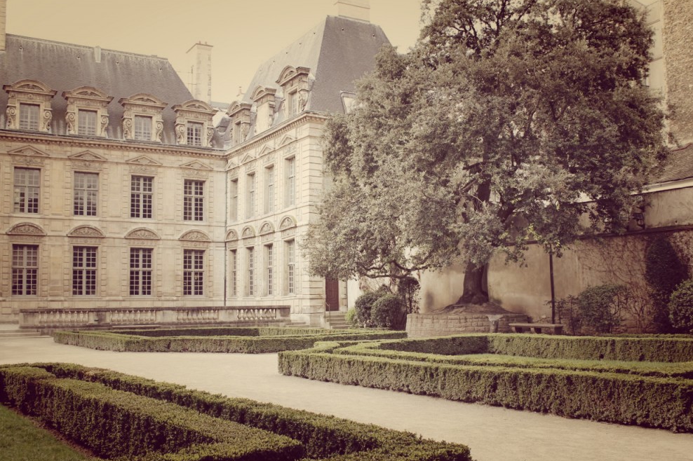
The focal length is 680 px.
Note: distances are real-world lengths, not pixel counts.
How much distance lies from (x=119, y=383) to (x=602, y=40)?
1573 cm

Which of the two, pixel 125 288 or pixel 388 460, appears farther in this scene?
pixel 125 288

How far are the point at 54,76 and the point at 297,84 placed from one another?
48.7 ft

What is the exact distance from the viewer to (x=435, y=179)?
18403mm

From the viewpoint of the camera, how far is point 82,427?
7574 millimetres

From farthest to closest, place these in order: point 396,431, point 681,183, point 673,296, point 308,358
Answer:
point 681,183 → point 673,296 → point 308,358 → point 396,431

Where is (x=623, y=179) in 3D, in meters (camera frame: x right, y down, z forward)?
(7.10, -1.32, 17.38)

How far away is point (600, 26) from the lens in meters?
18.7

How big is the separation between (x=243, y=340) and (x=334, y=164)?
27.1 feet

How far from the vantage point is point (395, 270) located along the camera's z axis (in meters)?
25.4

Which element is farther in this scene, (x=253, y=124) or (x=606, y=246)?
(x=253, y=124)

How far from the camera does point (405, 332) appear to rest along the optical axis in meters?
19.5

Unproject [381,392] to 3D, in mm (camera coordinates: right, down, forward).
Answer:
(548, 2562, 10715)

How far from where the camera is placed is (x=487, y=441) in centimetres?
719

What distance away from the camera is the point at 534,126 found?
1823 centimetres

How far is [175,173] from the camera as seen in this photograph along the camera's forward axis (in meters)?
36.4

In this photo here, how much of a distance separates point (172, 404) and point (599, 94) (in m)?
14.6

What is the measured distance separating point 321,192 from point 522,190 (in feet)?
33.3

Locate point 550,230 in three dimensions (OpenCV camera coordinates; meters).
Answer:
(5.36, -0.01, 17.79)

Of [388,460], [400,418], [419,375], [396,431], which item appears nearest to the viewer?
[388,460]

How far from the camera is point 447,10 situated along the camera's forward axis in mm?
19266

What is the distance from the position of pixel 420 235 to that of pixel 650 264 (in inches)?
241

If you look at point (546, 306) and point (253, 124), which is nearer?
point (546, 306)
